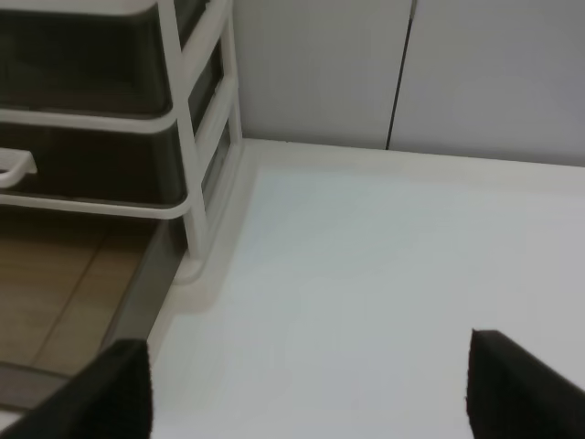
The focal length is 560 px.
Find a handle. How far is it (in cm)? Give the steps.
Location: (16, 162)
Edge pixels: (18, 150), (18, 182)
Span in the image = 182 − 150 = 32 px
Physical span ≈ 2.5 cm
Depth = focal length × physical span ÷ span in the image = 560 × 2.5 ÷ 32 = 43.8 cm
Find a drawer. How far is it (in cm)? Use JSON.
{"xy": [119, 168], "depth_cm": 42.8}
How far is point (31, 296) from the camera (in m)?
0.49
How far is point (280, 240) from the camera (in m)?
0.56
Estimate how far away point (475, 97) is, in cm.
63.5
